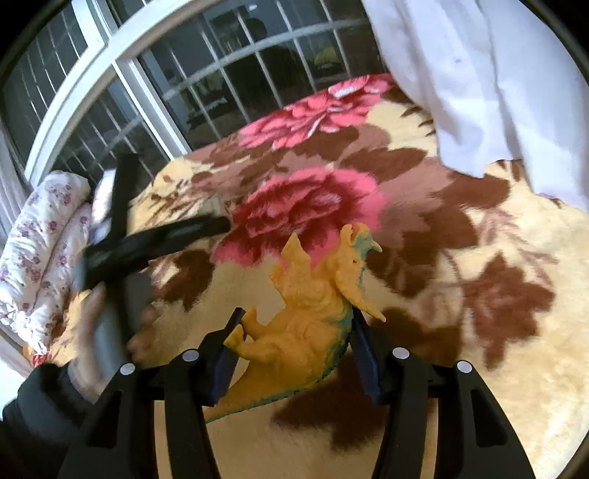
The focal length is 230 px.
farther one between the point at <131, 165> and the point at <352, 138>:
point at <352, 138>
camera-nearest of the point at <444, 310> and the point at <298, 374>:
point at <298, 374>
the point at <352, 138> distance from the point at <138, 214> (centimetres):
52
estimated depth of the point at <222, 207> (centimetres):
32
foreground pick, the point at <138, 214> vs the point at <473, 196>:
point at <473, 196>
